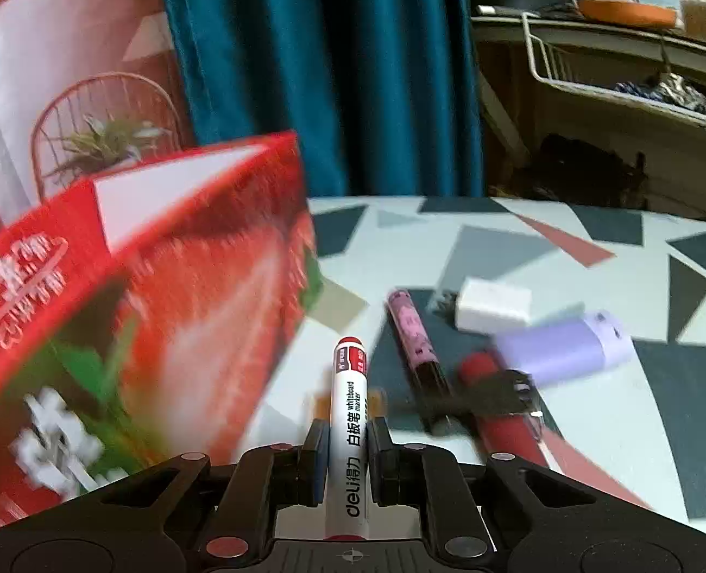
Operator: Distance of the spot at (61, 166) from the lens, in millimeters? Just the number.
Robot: 790
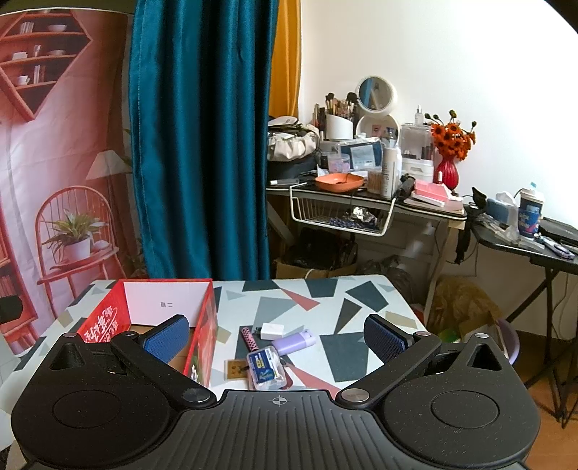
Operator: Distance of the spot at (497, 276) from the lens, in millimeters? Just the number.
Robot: 1061
